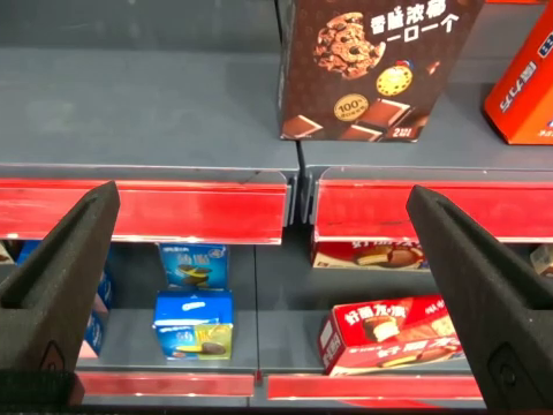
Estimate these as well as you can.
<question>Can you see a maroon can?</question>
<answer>no</answer>
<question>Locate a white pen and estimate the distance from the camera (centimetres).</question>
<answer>not in the image</answer>
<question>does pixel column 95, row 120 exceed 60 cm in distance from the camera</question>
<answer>no</answer>
